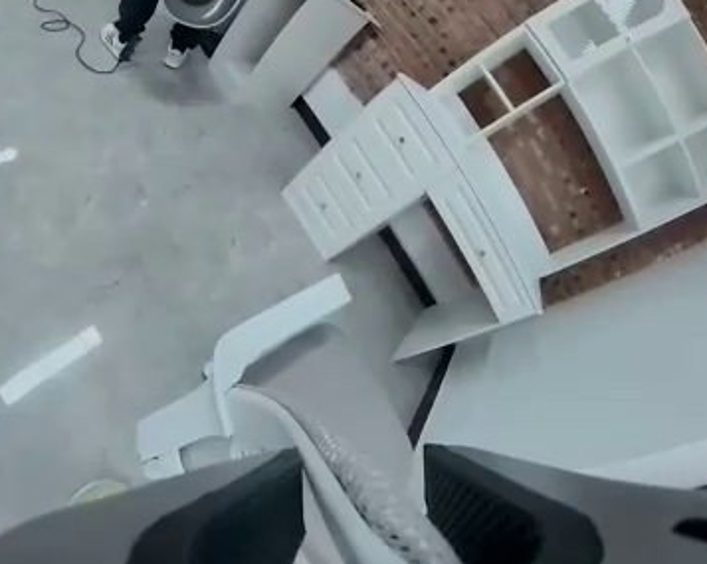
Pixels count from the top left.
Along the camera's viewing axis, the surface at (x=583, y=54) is 83.2 cm out.
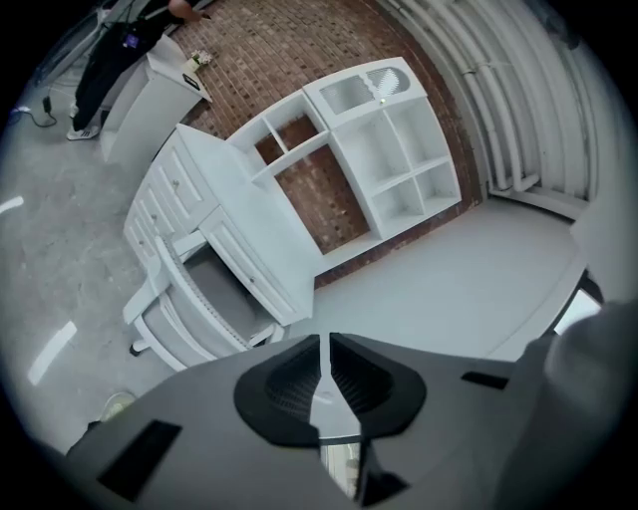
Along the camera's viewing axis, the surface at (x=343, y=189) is 104.6 cm out.
